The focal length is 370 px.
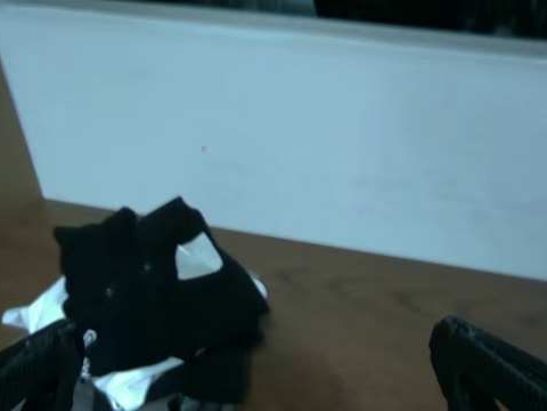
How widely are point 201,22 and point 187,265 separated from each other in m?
0.361

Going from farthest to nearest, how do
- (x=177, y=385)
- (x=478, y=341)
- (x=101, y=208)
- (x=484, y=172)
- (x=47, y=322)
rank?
(x=101, y=208), (x=484, y=172), (x=47, y=322), (x=177, y=385), (x=478, y=341)

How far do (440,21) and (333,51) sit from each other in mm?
169

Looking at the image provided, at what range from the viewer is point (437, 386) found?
1.624 feet

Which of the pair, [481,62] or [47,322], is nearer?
[47,322]

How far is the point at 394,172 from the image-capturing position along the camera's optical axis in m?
0.617

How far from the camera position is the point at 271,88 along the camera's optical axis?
0.573 m

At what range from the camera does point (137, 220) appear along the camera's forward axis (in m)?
0.440

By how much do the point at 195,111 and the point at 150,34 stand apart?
0.131 meters

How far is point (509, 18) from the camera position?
21.23 inches

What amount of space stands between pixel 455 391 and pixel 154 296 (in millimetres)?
330

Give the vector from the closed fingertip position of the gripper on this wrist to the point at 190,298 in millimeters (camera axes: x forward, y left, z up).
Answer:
(290, 82, -64)

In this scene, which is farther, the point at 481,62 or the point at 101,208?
the point at 101,208

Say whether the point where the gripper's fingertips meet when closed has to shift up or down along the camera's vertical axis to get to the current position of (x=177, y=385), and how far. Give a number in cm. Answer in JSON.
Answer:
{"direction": "down", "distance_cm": 14.6}

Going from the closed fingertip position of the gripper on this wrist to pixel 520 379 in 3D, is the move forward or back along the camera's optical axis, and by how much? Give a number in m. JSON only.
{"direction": "back", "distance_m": 0.028}

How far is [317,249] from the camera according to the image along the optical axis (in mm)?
705

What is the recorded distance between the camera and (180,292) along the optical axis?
1.263 ft

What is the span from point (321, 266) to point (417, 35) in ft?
1.287

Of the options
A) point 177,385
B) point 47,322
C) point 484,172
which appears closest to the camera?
point 177,385

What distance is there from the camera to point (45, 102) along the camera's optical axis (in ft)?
2.114

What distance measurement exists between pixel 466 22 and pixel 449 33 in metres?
0.044

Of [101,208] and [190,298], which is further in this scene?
[101,208]

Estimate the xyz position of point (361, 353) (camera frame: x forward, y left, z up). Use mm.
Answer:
(527, -124, -209)

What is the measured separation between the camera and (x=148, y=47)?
1.857 ft

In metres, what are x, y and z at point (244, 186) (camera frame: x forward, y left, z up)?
(0.674, 0.054, 0.034)

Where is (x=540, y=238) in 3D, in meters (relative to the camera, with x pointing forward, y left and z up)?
(0.641, -0.452, -0.055)

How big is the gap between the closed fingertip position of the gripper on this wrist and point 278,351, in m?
0.455
